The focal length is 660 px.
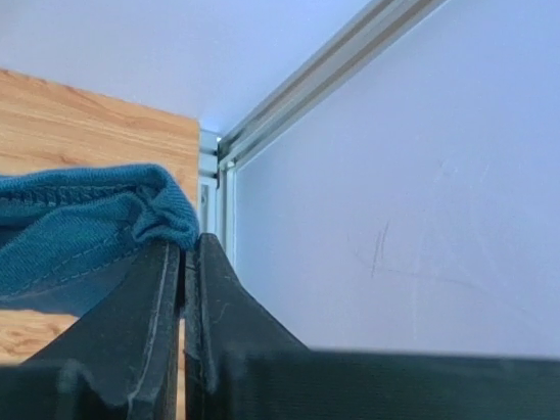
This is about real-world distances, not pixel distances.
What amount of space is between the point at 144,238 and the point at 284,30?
518 millimetres

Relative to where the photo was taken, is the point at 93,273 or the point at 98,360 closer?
the point at 98,360

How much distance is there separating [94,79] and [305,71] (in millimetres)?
223

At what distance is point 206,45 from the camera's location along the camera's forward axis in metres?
0.639

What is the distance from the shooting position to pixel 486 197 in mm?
482

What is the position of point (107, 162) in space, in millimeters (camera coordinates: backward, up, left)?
(-681, 50, 183)

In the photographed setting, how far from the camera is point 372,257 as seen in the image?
57.0 cm

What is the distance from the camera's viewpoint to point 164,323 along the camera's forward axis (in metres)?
0.092

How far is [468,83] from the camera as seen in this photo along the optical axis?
1.697ft

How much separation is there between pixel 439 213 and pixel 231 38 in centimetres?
26.2

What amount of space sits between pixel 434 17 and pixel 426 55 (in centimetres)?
3.2

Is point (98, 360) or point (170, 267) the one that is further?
point (170, 267)

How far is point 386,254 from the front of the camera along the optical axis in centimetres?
55.5

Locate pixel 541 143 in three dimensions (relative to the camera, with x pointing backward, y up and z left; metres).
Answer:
(-0.453, 0.044, -0.166)

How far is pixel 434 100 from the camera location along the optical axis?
0.544 meters

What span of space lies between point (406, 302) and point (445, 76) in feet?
0.592

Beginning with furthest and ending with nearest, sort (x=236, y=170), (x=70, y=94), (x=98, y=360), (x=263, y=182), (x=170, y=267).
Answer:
(x=236, y=170) > (x=263, y=182) > (x=70, y=94) > (x=170, y=267) > (x=98, y=360)

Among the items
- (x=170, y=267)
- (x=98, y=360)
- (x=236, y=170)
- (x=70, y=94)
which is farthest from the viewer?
(x=236, y=170)

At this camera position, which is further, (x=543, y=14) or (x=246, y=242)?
(x=246, y=242)

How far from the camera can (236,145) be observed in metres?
0.787

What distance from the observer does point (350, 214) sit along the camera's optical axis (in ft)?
1.997

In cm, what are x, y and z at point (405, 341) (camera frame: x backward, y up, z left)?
(-52.1, -9.8, -9.1)

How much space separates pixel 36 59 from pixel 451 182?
1.371 ft
